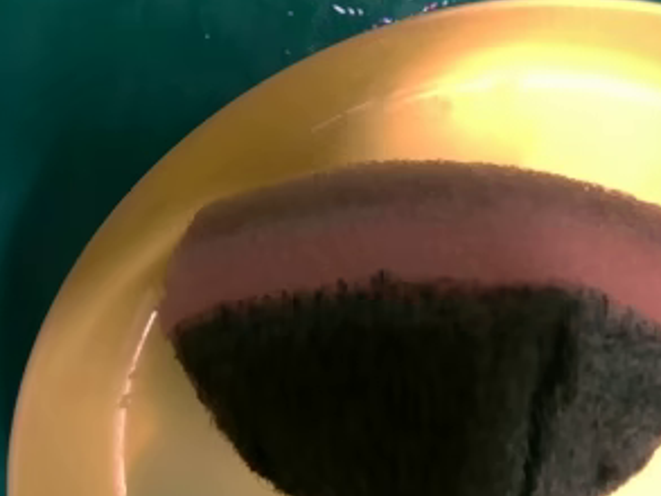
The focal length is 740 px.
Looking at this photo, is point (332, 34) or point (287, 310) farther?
point (332, 34)

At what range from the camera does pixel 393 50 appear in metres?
0.121

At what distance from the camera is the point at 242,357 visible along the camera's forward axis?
7.5cm

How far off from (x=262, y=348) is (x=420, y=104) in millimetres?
69

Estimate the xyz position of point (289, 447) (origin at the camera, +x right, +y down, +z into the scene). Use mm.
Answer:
(-4, 20, 75)

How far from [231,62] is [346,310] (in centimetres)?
6.9

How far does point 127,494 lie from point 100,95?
2.95 inches

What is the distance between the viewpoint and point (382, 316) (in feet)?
0.226

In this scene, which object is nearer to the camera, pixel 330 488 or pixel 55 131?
pixel 330 488

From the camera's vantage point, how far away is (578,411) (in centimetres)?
6.9

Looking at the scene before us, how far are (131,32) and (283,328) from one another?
71mm

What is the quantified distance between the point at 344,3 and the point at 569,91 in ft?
0.136

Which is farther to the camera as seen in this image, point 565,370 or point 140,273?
point 140,273

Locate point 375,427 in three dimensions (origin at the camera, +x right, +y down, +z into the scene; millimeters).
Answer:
(5, 18, 71)

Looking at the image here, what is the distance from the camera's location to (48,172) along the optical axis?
131 millimetres

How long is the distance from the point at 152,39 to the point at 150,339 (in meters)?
0.051

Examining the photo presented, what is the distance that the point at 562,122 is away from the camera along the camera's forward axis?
12.9 centimetres

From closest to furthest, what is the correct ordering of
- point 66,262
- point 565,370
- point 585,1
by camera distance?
point 565,370, point 585,1, point 66,262

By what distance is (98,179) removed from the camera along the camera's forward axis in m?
0.132

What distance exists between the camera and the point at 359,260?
72mm

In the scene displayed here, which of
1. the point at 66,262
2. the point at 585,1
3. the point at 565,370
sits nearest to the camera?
the point at 565,370

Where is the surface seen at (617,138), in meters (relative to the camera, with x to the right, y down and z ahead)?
(0.052, -0.020, 0.130)

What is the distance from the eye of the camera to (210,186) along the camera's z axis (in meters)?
0.130
